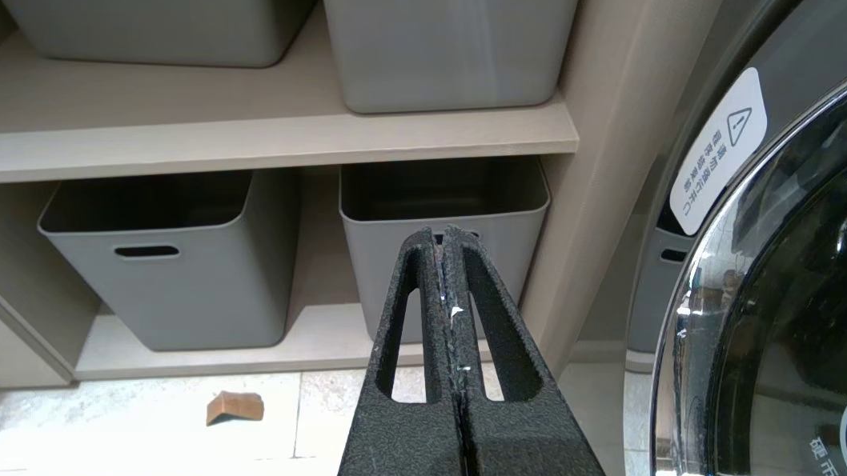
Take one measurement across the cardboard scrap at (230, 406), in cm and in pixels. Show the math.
Actual span ≈ 8.7 cm
Endpoints: (206, 409), (262, 403)
Span in pixels = √((262 - 206)² + (409 - 403)²) = 56 px
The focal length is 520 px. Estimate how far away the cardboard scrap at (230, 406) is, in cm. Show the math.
Distance from the camera = focal length × actual span / span in pixels = 520 × 8.7 / 56 = 80.8 cm
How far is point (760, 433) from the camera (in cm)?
29.6
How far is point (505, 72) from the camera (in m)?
0.512
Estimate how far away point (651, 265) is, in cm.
37.1
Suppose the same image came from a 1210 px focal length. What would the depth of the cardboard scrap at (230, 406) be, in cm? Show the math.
Distance from the camera = focal length × actual span / span in pixels = 1210 × 8.7 / 56 = 188.0 cm
